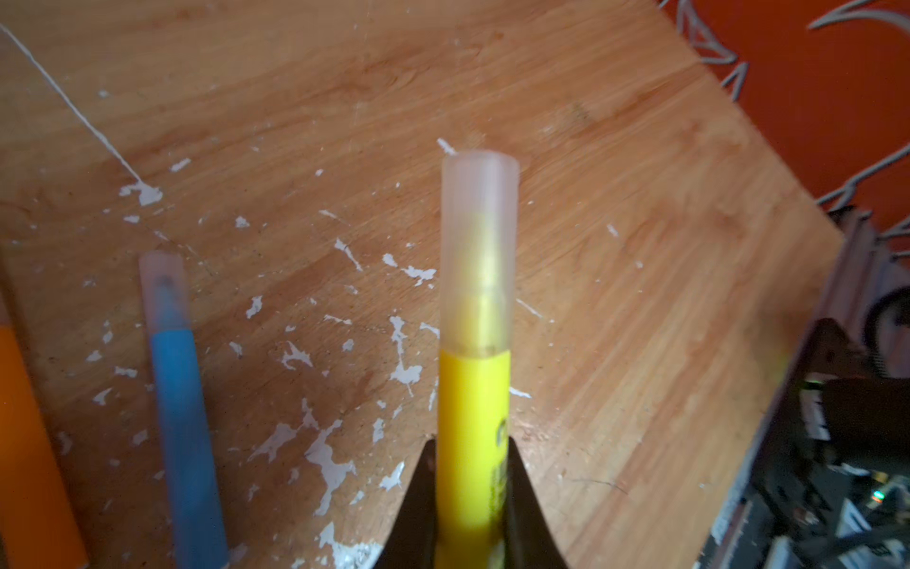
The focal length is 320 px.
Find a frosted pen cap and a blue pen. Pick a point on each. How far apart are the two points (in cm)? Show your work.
Frosted pen cap: at (166, 291), depth ≈ 14.4 cm
Blue pen: at (200, 542), depth ≈ 12.7 cm
Gap across the image ≈ 9.7 cm
Depth gap = 14.4 - 12.7 = 1.7 cm
Distance = √(gap across the image² + depth gap²) = √(9.7² + 1.7²) = 9.8 cm
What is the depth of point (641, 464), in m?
0.206
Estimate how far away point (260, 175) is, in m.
0.183
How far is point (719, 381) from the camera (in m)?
0.248
